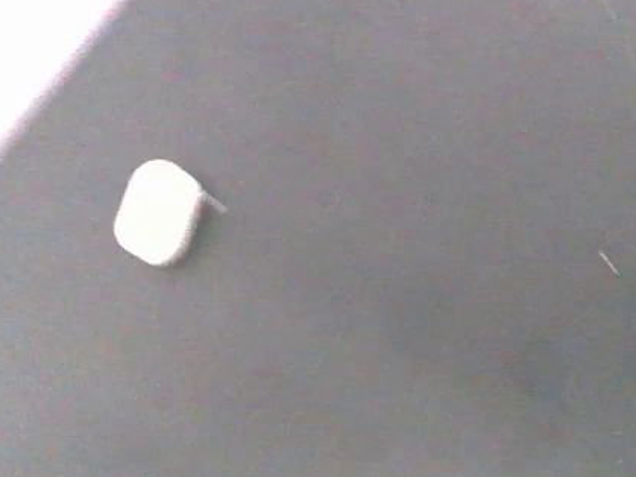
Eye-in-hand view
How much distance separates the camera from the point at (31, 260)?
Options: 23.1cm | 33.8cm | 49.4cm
49.4cm

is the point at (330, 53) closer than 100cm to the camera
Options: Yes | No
Yes

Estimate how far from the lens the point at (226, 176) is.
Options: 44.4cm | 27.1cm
44.4cm

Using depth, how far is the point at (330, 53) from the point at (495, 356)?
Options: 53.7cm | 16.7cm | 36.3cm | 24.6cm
24.6cm

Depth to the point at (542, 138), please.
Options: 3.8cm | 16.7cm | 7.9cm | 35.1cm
35.1cm

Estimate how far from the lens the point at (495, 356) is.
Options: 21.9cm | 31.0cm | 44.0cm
31.0cm

